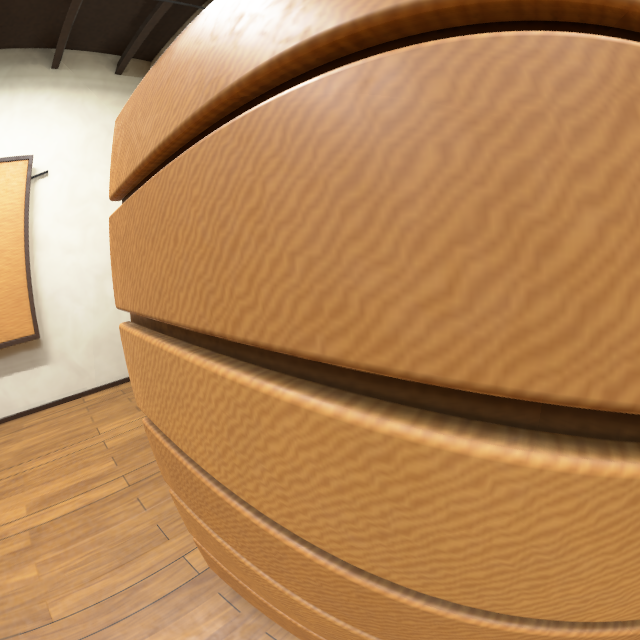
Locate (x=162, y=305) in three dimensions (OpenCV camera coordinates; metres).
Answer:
(-0.211, -0.019, 0.348)

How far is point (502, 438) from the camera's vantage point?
0.142 meters

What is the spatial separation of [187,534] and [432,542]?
1.517m

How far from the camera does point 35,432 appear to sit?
1639 mm

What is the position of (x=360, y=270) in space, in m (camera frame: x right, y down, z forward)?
(0.024, -0.029, 0.167)

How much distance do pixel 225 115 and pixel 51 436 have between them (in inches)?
117.93

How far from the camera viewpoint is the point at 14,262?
1.637 meters

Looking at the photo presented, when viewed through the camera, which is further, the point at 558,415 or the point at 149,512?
the point at 149,512

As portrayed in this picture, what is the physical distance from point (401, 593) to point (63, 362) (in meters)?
3.571

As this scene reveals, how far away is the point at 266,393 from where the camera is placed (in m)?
0.245

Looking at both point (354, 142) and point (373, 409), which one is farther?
point (373, 409)

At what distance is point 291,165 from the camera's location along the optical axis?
0.591 ft

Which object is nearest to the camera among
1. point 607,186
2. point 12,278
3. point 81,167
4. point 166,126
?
point 607,186

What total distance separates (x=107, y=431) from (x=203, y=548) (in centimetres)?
194.7

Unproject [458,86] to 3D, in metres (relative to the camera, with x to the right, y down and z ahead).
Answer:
(0.073, -0.123, 0.105)

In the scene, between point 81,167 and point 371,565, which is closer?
point 371,565

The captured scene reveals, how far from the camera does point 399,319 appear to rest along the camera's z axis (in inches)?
6.24

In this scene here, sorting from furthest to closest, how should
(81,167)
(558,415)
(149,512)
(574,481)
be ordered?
(81,167)
(149,512)
(558,415)
(574,481)

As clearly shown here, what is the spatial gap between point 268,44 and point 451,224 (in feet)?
0.726

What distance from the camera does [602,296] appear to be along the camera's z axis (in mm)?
89

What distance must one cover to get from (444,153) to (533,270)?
0.073 meters

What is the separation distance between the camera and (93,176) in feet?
7.485

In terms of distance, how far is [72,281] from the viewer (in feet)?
7.594
